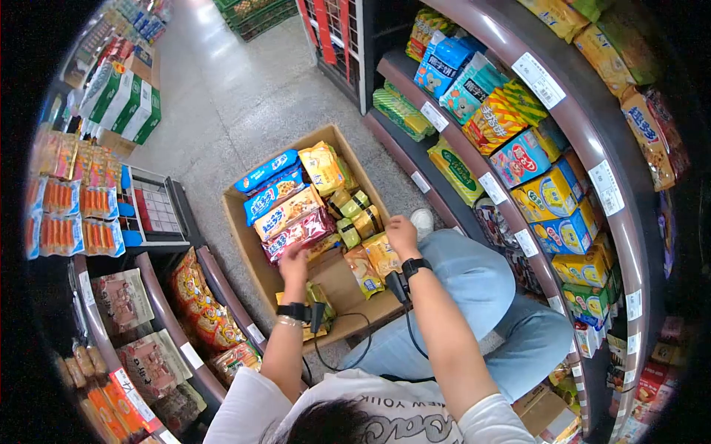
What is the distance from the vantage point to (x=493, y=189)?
19.30 inches

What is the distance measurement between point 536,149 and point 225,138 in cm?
120.4

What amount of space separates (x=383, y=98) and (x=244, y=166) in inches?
26.04

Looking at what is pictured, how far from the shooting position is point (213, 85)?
36.38 inches

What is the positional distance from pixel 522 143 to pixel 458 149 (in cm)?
18.6

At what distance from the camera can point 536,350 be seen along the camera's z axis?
33.6 centimetres

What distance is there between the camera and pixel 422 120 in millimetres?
703

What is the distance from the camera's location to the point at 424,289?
0.372 metres

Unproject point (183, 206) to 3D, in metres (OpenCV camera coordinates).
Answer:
(-0.922, -0.077, 0.837)

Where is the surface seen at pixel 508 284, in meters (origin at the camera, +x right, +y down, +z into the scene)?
(0.248, 0.113, 0.350)

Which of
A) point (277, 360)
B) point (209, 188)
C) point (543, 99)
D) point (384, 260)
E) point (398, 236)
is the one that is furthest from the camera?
point (209, 188)

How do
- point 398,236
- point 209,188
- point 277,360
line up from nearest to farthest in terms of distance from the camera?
point 277,360, point 398,236, point 209,188

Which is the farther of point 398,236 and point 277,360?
point 398,236

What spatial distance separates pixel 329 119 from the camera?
902mm

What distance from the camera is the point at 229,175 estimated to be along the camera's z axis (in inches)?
34.89

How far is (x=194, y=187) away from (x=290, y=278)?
89.8 centimetres

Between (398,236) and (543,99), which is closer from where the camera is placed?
(543,99)

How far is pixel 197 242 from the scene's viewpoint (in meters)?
0.777

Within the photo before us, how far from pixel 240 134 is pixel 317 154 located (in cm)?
58.2

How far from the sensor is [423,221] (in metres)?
0.815

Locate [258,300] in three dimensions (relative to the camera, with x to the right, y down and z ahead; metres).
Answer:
(-0.485, 0.335, 0.854)

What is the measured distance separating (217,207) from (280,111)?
53.0 cm
